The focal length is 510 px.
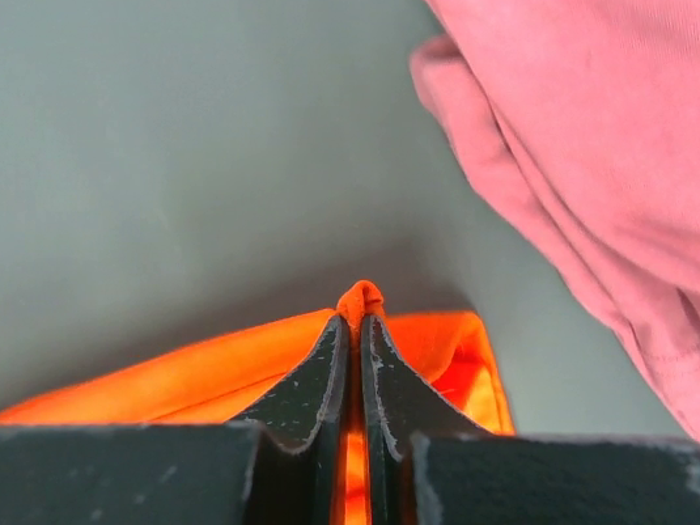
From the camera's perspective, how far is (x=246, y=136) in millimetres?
211

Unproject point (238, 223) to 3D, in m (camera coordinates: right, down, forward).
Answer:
(-0.047, -0.017, 0.219)

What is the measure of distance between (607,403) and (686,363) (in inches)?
1.53

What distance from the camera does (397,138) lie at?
0.194 meters

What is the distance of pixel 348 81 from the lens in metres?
0.195

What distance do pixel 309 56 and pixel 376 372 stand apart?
0.465 ft

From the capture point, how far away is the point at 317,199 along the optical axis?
0.208 meters

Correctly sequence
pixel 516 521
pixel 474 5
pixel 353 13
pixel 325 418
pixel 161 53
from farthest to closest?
pixel 161 53, pixel 353 13, pixel 474 5, pixel 325 418, pixel 516 521

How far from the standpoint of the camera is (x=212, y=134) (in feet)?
0.703

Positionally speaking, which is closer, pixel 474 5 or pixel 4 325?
pixel 474 5

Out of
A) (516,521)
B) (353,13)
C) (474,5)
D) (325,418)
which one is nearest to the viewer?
(516,521)

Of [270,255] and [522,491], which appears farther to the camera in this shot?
[270,255]

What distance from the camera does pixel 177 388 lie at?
0.212 m

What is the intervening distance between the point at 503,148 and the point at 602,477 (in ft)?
0.504

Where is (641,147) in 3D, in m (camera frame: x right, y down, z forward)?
(0.087, -0.034, 0.148)

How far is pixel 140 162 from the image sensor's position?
226mm

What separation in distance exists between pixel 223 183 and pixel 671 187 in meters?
0.165

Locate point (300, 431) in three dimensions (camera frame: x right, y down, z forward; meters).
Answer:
(-0.007, 0.024, 0.073)

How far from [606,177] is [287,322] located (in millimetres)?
123

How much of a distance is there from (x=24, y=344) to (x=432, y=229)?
213 mm

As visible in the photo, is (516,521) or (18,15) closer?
(516,521)

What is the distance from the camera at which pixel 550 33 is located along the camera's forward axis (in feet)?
0.477

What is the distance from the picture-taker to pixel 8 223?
0.250m
